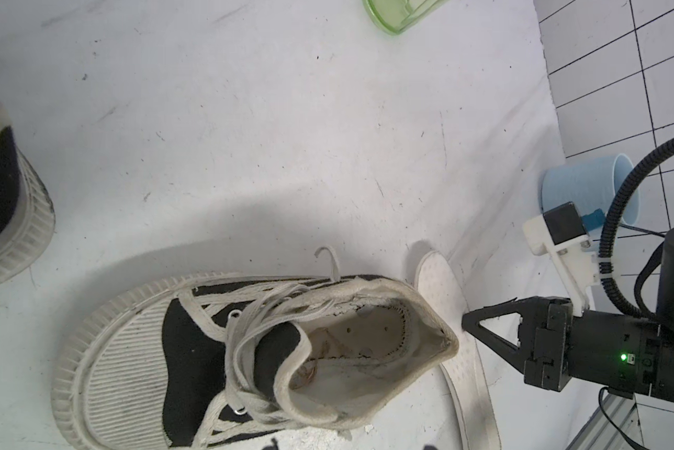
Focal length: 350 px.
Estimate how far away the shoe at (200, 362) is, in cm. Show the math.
Real size ~ 23.0 cm
Opposite edges: (52, 385), (447, 326)
Apparent size = sqrt((447 - 52)**2 + (385 - 326)**2) = 399 px
Depth = focal length * real size / apparent size = 350 * 23.0 / 399 = 20.2 cm
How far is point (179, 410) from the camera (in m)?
0.19
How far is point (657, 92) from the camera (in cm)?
50.1
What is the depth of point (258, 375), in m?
0.18
